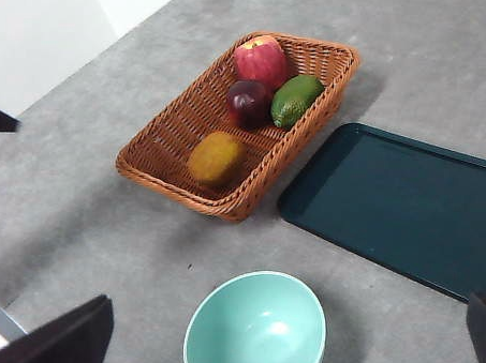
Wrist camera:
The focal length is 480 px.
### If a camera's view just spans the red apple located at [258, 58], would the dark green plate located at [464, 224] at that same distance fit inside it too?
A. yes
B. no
B

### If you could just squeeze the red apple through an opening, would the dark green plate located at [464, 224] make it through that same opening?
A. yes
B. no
B

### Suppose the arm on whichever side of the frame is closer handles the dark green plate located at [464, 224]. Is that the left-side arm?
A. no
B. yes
A

